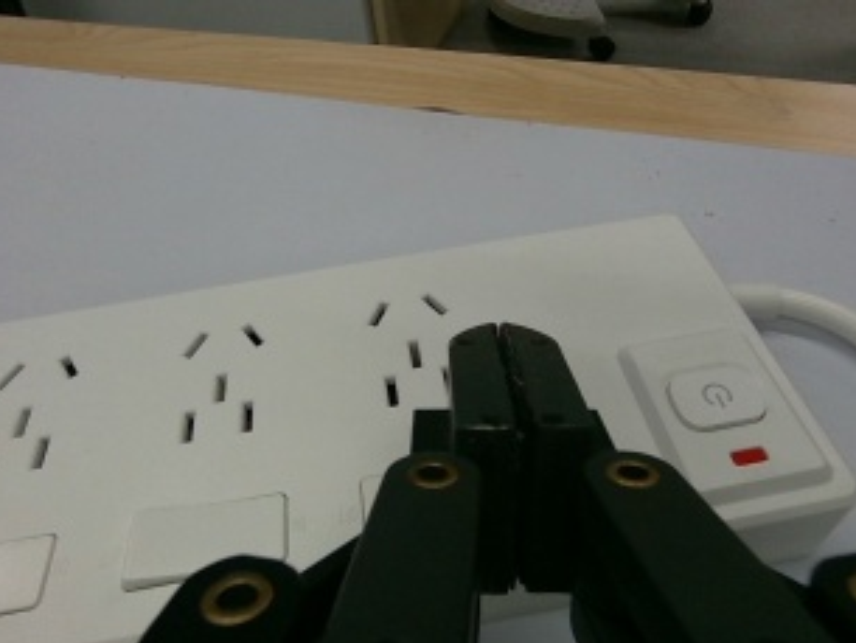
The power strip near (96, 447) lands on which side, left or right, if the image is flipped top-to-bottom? Left.
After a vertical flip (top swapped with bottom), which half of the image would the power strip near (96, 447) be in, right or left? Left.
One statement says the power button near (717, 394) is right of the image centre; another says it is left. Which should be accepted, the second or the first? The first.
